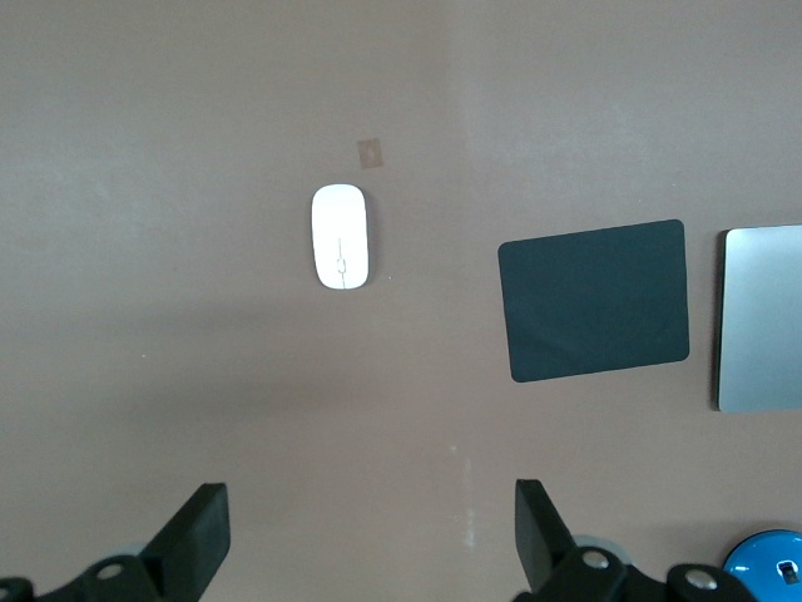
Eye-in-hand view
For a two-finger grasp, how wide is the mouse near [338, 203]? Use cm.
For the mouse near [338, 203], the width is 5.9 cm.
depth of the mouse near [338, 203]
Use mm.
The mouse near [338, 203] sits 523 mm from the camera.
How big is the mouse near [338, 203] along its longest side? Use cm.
In the real world, the longest dimension of the mouse near [338, 203] is about 11.4 cm.
